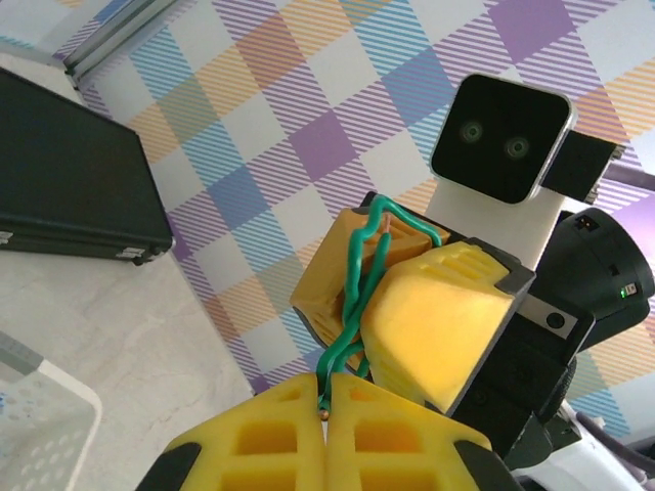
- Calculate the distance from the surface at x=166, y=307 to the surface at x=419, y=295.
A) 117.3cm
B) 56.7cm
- B
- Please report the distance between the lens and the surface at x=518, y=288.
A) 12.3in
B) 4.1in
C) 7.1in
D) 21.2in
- B
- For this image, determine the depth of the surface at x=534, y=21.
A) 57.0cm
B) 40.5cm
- A
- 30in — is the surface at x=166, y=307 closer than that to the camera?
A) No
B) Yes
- B
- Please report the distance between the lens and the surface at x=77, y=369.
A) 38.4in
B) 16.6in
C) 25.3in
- B
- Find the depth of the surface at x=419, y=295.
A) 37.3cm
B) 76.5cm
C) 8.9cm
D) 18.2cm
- C
